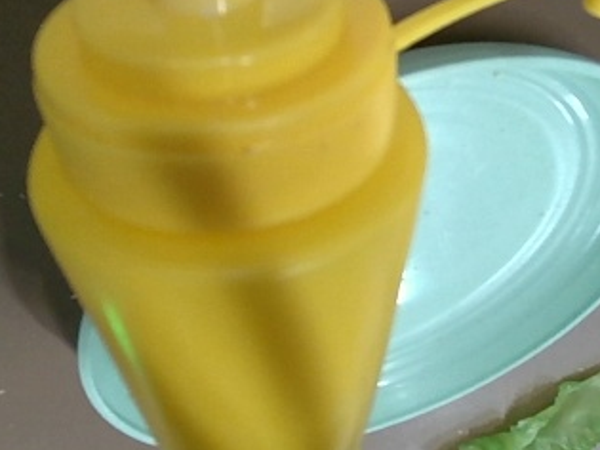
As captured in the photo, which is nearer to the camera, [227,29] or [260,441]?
[227,29]

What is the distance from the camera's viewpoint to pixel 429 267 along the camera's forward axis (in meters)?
0.273

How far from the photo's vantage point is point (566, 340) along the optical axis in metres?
0.389

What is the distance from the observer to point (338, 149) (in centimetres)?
6.9

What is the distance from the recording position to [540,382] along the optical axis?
427mm

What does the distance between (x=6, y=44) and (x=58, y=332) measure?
11.1 cm

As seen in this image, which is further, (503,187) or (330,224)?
(503,187)

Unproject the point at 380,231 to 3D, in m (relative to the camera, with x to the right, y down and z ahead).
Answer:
(0.008, 0.001, 0.074)

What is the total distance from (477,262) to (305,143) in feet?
0.744

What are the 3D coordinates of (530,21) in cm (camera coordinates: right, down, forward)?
(6.3, -5.5, 20.0)

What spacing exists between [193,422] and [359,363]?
0.020m

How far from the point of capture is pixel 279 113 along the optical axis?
65mm

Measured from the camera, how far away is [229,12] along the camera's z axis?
6.7 cm

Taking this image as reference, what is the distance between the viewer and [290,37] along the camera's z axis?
0.066m

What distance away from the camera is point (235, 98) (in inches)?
2.53

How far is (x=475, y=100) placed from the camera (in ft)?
0.671

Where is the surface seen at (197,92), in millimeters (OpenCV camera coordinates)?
(-9, -11, 64)

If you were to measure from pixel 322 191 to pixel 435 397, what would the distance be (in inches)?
10.50

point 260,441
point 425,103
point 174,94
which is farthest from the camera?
point 425,103

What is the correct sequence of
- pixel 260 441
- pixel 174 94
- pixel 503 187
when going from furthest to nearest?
pixel 503 187
pixel 260 441
pixel 174 94

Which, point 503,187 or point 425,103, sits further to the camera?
point 503,187

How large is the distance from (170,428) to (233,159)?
0.040 m

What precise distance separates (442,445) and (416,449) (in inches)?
0.92
